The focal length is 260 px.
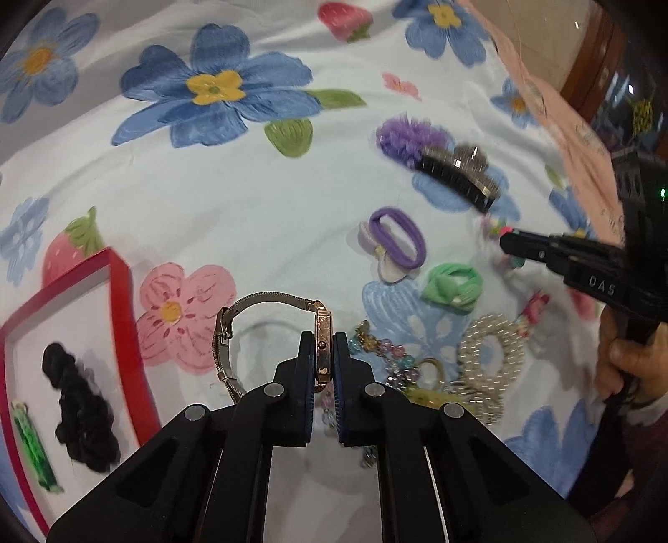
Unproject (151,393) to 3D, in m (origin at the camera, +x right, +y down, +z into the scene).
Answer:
(-0.103, 0.071, 0.118)

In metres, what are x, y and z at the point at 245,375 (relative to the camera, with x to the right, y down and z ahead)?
(-0.043, 0.057, 0.134)

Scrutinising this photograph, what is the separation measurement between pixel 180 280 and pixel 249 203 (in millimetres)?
76

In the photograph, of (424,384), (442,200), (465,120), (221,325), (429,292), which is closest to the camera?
(221,325)

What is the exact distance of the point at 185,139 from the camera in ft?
0.683

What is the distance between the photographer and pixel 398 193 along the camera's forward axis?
21.1 cm

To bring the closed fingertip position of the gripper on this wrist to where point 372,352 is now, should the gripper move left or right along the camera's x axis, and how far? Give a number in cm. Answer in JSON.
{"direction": "right", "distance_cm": 3.0}

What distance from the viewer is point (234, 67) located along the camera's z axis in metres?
0.263

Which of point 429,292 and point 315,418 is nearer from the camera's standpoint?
point 315,418

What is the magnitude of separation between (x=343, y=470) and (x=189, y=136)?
30.7cm

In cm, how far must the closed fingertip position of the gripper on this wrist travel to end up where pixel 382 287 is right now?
6.1

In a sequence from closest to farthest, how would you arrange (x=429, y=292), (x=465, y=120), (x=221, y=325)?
(x=221, y=325), (x=429, y=292), (x=465, y=120)

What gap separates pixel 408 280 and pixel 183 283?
154 millimetres

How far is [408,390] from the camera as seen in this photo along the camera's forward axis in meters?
0.136

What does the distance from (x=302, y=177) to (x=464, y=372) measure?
192 mm

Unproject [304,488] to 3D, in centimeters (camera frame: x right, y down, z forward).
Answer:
(-1.0, 11.6, 10.5)

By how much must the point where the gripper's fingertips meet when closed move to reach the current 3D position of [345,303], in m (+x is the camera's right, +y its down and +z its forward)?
(0.015, -0.017, 0.029)

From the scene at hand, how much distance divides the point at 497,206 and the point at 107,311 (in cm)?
37.1

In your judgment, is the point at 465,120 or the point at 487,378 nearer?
the point at 487,378

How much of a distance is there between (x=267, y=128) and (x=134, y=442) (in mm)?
284

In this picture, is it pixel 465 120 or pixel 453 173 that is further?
pixel 465 120

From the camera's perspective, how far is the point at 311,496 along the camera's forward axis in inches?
4.04

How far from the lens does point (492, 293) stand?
17.7 cm

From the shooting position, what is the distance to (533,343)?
0.155 m

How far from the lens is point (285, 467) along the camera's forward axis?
0.363ft

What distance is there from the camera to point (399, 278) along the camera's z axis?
0.171 m

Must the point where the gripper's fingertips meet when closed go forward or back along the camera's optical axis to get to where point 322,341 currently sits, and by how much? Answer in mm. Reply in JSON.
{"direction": "back", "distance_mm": 18}
